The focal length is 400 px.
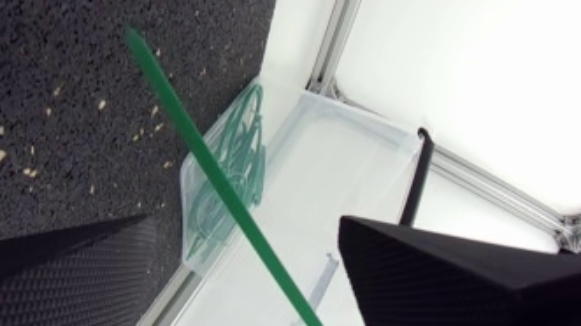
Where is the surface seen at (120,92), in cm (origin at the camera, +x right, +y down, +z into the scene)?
(-8.2, -3.4, 17.9)

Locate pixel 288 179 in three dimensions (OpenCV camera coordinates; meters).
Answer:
(-0.001, 0.013, 0.311)

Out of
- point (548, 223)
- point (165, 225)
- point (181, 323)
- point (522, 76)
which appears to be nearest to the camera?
point (165, 225)

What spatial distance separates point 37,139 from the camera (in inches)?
5.37

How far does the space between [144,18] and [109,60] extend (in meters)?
0.03

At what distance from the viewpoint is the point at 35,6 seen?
102 millimetres

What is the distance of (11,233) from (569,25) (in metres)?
0.78

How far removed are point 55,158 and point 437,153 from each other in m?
0.81

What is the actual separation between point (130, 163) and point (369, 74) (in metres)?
0.66

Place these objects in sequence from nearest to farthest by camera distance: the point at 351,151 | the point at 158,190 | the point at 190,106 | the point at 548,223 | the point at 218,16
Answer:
the point at 218,16
the point at 190,106
the point at 158,190
the point at 351,151
the point at 548,223

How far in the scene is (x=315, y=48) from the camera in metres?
0.70

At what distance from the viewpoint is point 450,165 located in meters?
0.83

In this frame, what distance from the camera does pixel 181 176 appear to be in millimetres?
321

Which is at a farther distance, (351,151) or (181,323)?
(181,323)

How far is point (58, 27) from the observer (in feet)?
0.39

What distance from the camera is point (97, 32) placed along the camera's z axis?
0.14 metres

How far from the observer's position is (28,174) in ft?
0.46

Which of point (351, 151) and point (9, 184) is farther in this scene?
point (351, 151)

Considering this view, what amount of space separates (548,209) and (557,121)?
25.5 cm

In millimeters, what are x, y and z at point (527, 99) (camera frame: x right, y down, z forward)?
(466, -111, 675)

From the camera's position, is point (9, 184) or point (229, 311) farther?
point (229, 311)

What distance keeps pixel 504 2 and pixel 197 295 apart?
2.296 ft

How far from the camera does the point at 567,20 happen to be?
1.757 feet
